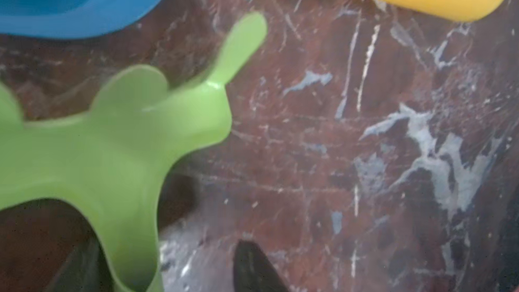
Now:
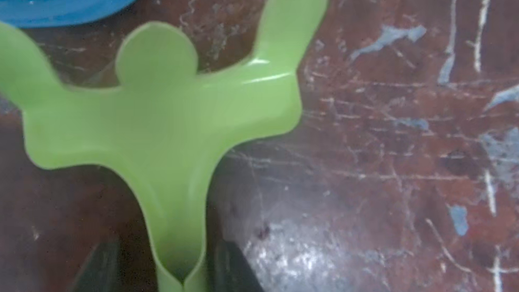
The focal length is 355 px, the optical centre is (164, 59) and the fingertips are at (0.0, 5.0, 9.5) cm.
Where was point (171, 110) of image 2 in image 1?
[133, 134]
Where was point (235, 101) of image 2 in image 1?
[185, 118]
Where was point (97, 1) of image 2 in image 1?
[87, 21]
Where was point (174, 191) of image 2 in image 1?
[126, 211]
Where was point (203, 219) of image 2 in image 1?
[155, 235]
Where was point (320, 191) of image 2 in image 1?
[250, 203]
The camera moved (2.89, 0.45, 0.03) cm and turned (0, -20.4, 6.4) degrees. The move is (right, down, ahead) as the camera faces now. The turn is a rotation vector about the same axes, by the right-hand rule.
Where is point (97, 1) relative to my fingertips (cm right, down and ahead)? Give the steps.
Match in image 1: (87, 21)
Lens distortion: small
With the camera's turn undone = (87, 21) rotated by (0, 20.4, -6.4) degrees = (211, 23)
Parallax in x = 211 - 97 = 114 px
Pixels from centre = 211 - 164 = 47 px
Depth = (focal length * move right - pixels from centre * move ahead) / parallax = (355 * 2.89 - 47 * 0.03) / 114 = (1025.95 - 1.41) / 114 = 1024.54 / 114 = 9.0 cm
Right of the camera = (x - centre x) * depth / focal length = (97 - 164) * 9.0 / 355 = -1.7 cm
Down from the camera = (y - centre y) * depth / focal length = (1 - 59) * 9.0 / 355 = -1.5 cm
Offset = (right, down, depth) - fingertips = (-1.7, -1.5, 9.0) - (0.0, 5.0, 9.5) = (-1.7, -6.5, -0.5) cm
Between the fingers? no
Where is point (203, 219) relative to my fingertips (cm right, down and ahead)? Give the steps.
Match in image 1: (155, 235)
Lens distortion: small
With the camera's turn undone = (155, 235) rotated by (0, 20.4, -6.4) degrees = (307, 239)
Parallax in x = 307 - 203 = 104 px
Pixels from centre = 307 - 164 = 143 px
Depth = (focal length * move right - pixels from centre * move ahead) / parallax = (355 * 2.89 - 143 * 0.03) / 104 = (1025.95 - 4.29) / 104 = 1021.66 / 104 = 9.8 cm
Right of the camera ≈ 1.1 cm
Down from the camera ≈ 4.2 cm
Offset = (right, down, depth) - fingertips = (1.1, 4.2, 9.8) - (0.0, 5.0, 9.5) = (1.1, -0.8, 0.3) cm
Between the fingers? maybe
